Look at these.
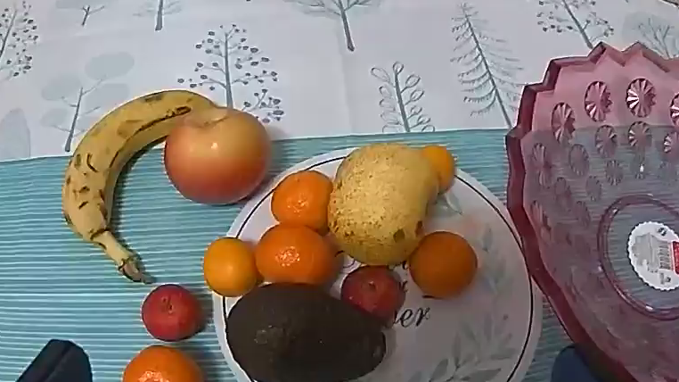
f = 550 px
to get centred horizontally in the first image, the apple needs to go right.
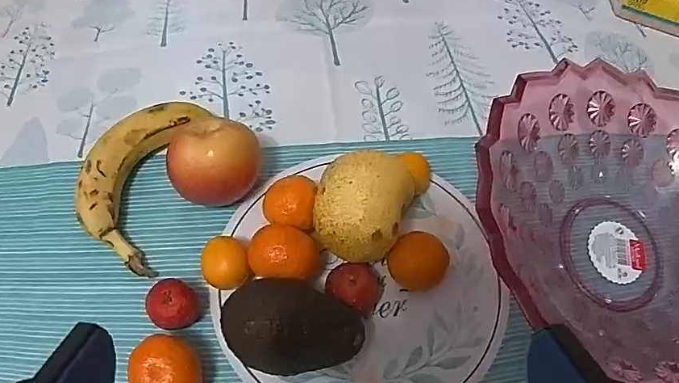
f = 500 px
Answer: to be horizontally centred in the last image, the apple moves right.
